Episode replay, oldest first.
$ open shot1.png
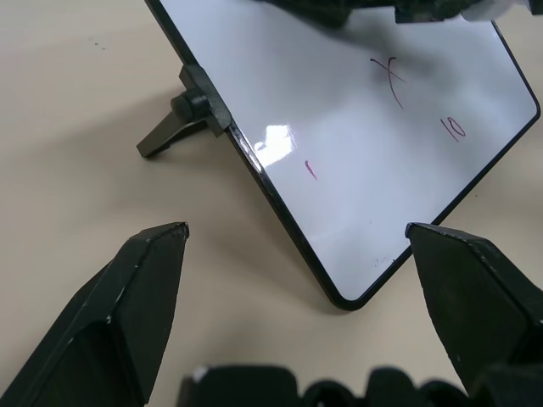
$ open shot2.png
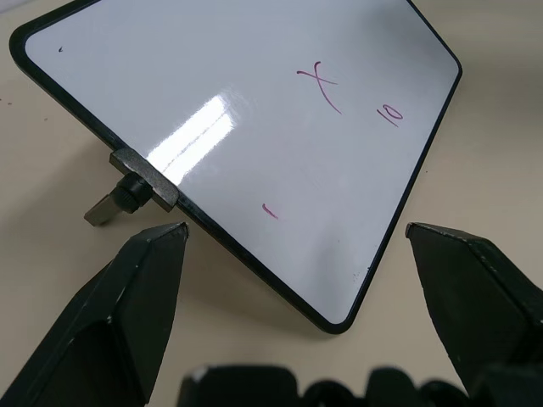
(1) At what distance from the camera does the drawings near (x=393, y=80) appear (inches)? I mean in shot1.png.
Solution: From the look of it, the drawings near (x=393, y=80) are 8.3 inches from the camera.
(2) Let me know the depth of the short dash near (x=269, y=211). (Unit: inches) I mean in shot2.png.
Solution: Relative to the camera, the short dash near (x=269, y=211) sits at a depth of 6.5 inches.
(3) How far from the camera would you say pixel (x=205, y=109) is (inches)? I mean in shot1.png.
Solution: From where the picture was taken, pixel (x=205, y=109) is about 5.7 inches away.
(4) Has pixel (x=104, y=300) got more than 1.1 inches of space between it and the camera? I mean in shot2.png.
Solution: yes
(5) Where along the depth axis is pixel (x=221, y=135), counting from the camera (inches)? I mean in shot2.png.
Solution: The z-distance from the camera to pixel (x=221, y=135) is 6.5 inches.
